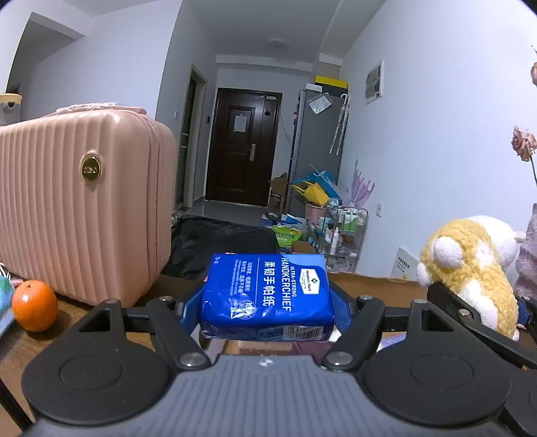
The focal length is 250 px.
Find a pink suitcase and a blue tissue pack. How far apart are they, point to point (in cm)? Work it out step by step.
Pink suitcase: pixel (86, 178), depth ≈ 19.8 cm
Blue tissue pack: pixel (263, 298), depth ≈ 12.4 cm
Gap in the image plane ≈ 19.5 cm
Depth gap = 19.8 - 12.4 = 7.4 cm
Straight-line distance = √(gap in the image plane² + depth gap²) = √(19.5² + 7.4²) = 20.9 cm
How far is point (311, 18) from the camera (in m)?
2.178
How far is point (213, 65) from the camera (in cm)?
362.7
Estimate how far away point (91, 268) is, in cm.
22.4
